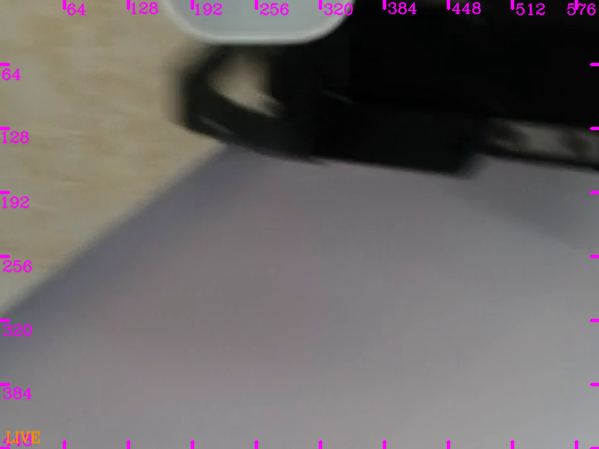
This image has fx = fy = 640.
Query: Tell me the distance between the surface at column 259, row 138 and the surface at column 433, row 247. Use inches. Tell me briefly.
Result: I get 17.6 inches.
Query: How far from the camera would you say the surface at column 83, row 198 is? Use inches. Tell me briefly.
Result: 21.3 inches.
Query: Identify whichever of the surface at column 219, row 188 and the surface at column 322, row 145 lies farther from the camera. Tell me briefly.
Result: That's the surface at column 219, row 188.
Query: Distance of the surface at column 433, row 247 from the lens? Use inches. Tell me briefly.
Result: Its depth is about 23.5 inches.
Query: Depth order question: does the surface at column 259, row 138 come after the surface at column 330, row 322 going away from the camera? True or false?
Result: false
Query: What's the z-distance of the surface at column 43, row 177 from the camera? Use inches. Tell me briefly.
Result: I'd say 19.6 inches.
